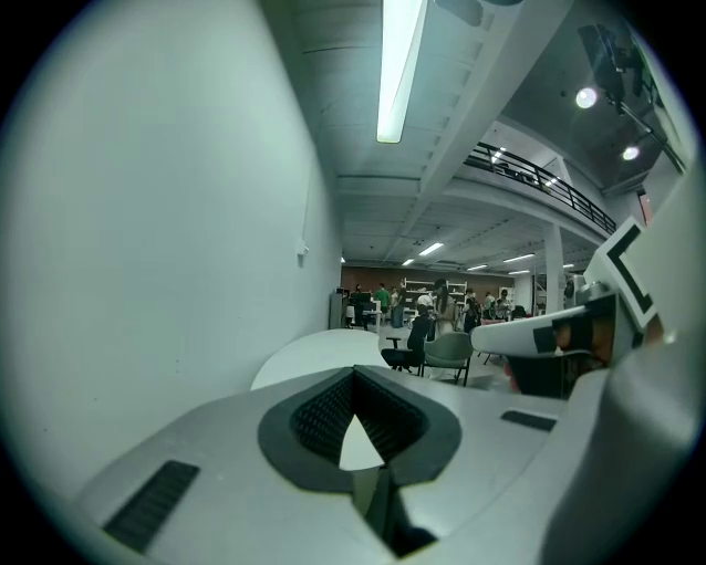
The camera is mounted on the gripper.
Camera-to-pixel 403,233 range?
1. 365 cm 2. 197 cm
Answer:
1
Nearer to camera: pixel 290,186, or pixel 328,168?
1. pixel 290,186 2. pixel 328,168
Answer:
1
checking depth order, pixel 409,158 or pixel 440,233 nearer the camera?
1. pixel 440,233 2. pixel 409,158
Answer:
2
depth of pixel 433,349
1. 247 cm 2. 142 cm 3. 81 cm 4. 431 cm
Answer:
2
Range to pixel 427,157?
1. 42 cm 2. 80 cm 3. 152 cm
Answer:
3
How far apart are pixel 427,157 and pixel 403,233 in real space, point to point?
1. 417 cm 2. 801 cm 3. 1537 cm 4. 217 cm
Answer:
4
